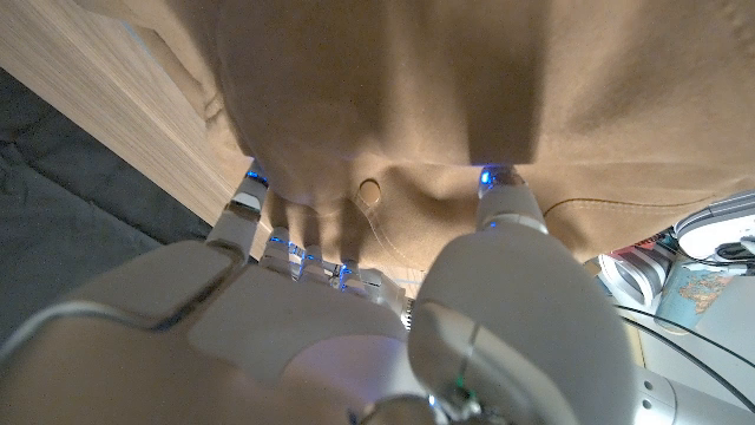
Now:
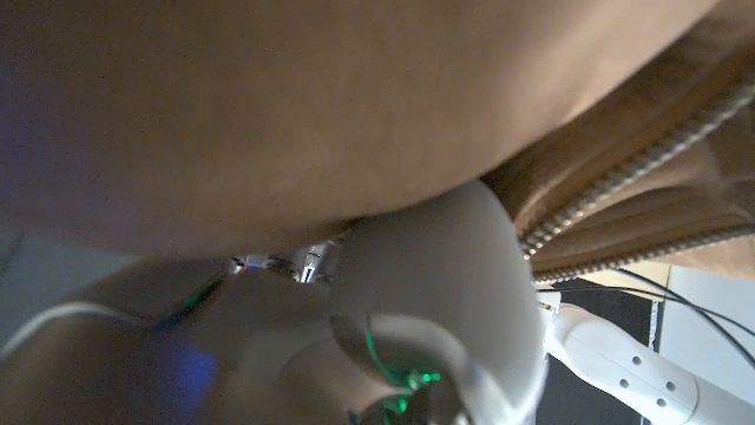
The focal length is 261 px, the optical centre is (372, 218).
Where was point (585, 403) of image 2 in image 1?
out of view
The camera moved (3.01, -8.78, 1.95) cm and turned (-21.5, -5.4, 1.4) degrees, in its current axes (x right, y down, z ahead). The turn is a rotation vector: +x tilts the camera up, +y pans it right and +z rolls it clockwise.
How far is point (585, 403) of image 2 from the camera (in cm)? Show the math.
In image 1: out of view, so can't triangulate
Estimated depth ≈ 141.7 cm
